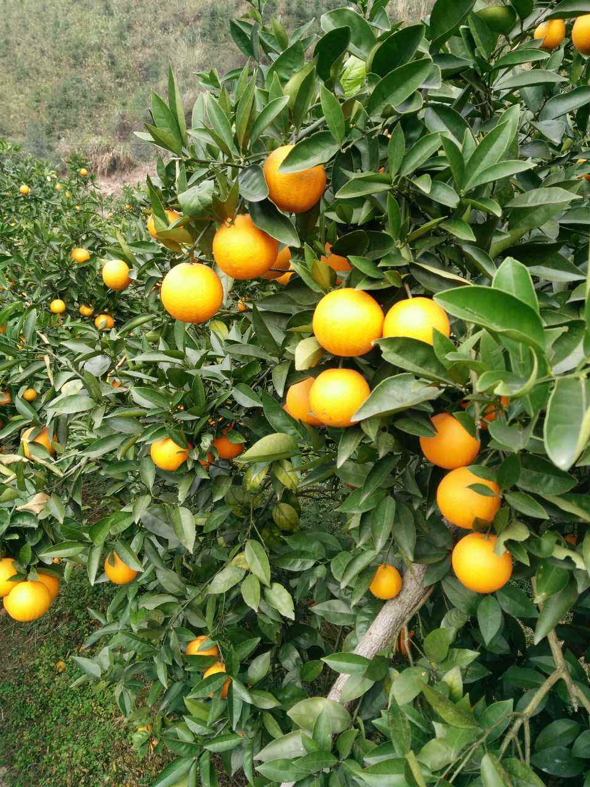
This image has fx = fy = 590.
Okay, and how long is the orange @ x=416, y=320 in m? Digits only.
0.072

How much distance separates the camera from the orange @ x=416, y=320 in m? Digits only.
0.666

